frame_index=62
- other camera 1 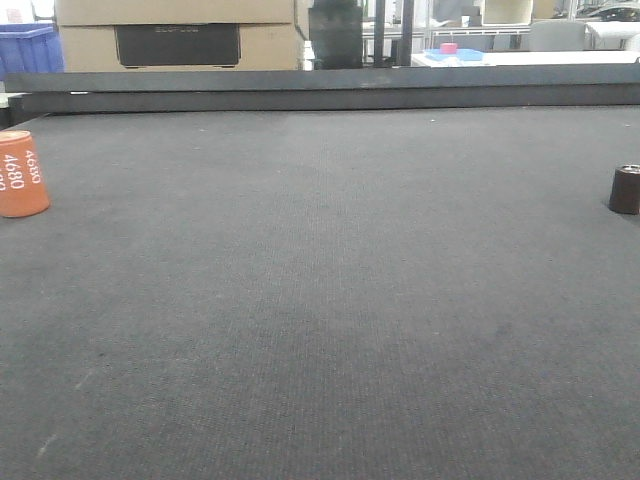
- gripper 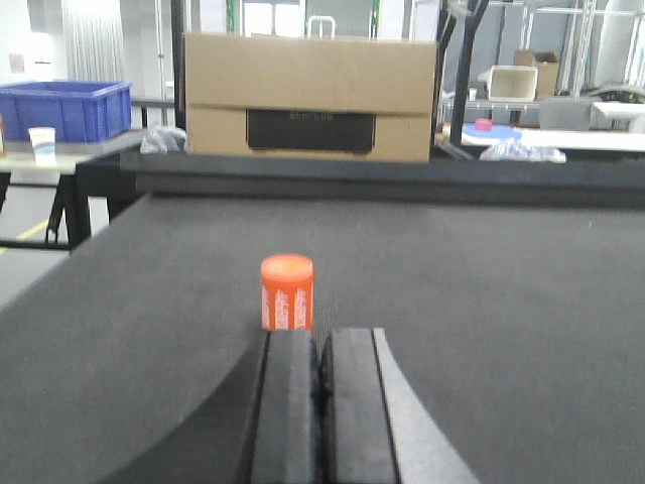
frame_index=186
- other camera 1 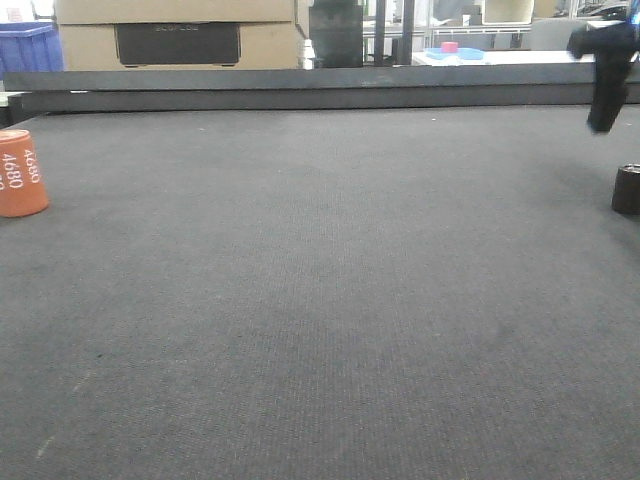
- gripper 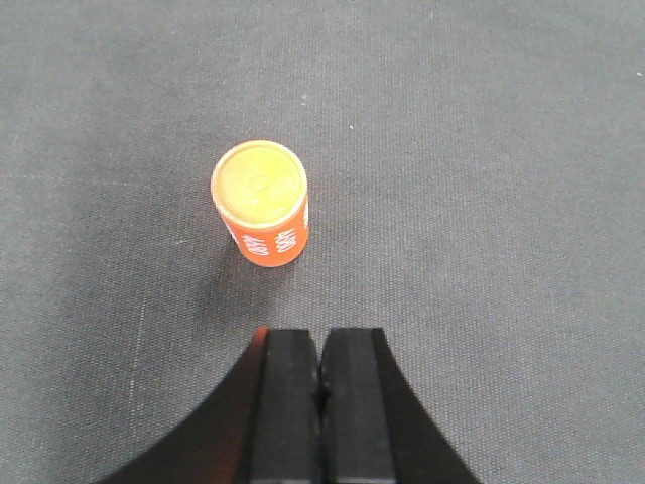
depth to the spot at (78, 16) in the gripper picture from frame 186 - 359 mm
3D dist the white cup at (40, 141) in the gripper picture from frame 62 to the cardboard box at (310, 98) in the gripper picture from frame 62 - 787 mm
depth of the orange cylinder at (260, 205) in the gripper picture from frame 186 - 232 mm
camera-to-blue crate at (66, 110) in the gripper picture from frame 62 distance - 1342 mm
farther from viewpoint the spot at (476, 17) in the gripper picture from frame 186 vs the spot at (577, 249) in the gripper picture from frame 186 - the spot at (476, 17) in the gripper picture from frame 186
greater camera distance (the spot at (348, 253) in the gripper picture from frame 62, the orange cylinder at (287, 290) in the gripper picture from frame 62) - the spot at (348, 253) in the gripper picture from frame 62
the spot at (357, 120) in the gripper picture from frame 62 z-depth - 906 mm
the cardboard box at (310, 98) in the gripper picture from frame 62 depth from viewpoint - 891 mm
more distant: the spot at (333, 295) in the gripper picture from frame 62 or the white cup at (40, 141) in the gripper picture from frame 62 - the white cup at (40, 141) in the gripper picture from frame 62
